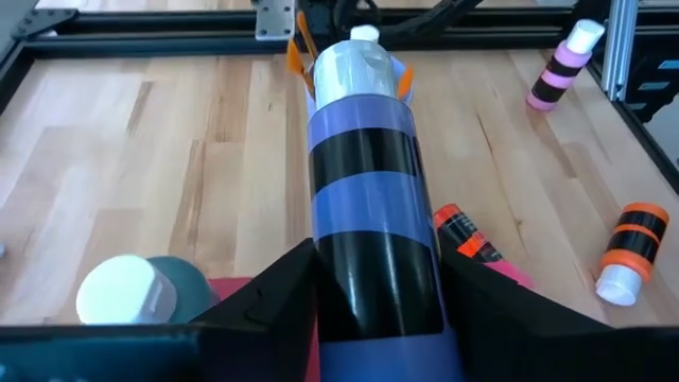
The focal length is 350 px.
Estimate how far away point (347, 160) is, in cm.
9.4
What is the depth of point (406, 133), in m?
0.102
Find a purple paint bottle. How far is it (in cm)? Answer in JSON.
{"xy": [571, 56], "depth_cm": 35.7}
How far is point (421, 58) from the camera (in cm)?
46.0
